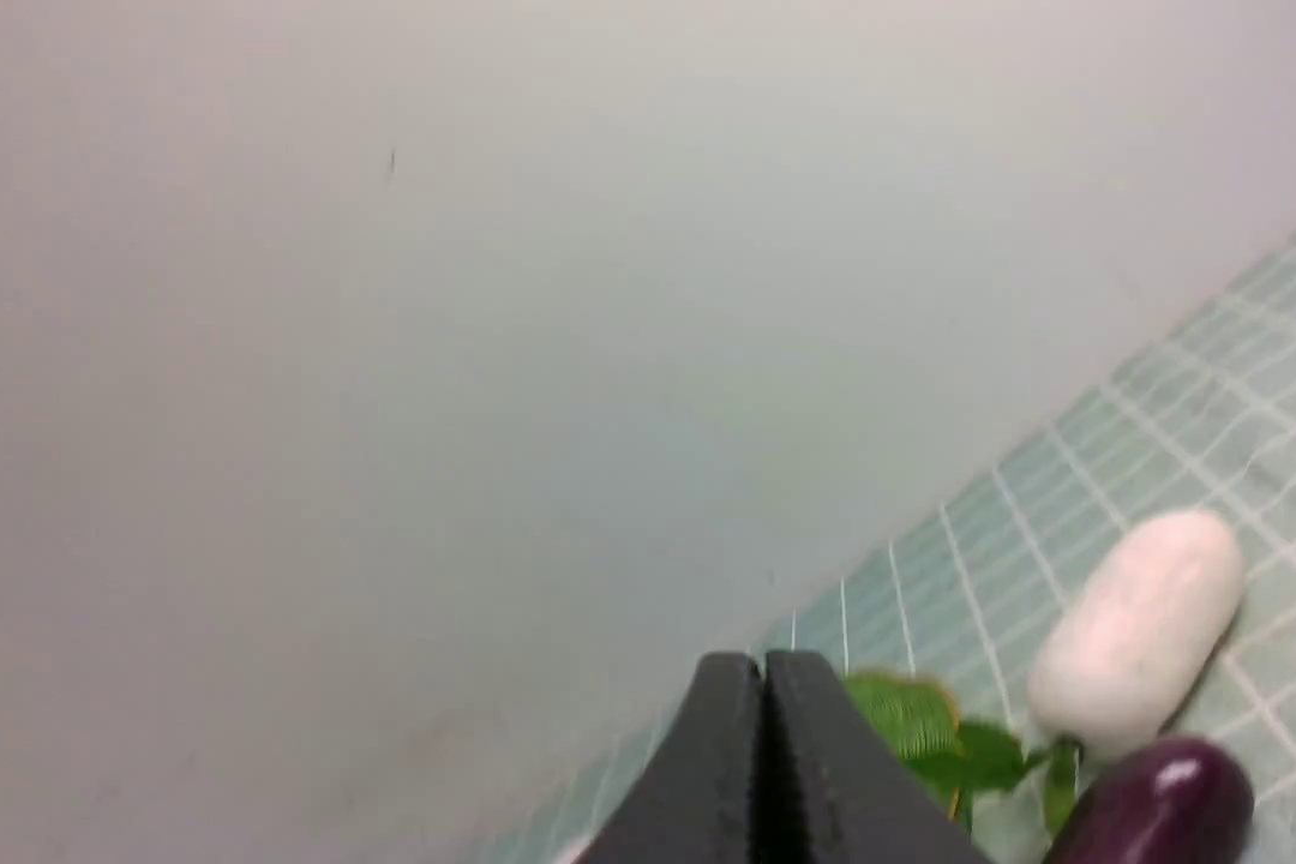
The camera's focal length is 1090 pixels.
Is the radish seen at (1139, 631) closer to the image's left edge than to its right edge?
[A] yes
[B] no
B
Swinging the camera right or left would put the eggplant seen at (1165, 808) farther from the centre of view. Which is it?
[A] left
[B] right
A
